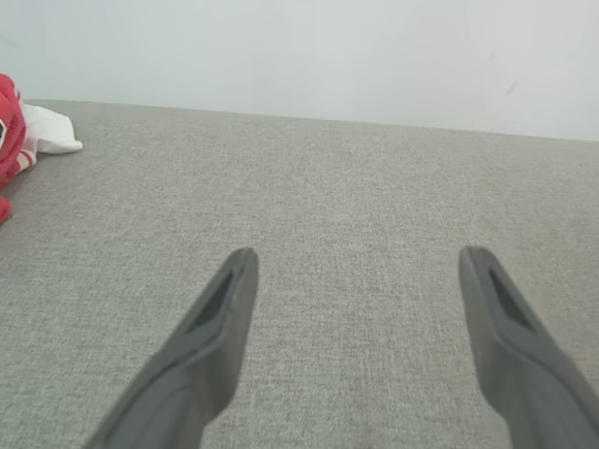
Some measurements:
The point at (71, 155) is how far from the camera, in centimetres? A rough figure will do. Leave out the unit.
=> 36
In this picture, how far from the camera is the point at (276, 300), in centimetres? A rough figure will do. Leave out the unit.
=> 23
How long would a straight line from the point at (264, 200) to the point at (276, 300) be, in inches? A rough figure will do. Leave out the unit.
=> 3
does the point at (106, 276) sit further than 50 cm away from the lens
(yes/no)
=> no
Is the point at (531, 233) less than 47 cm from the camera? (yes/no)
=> yes
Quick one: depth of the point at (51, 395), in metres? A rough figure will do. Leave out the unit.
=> 0.20
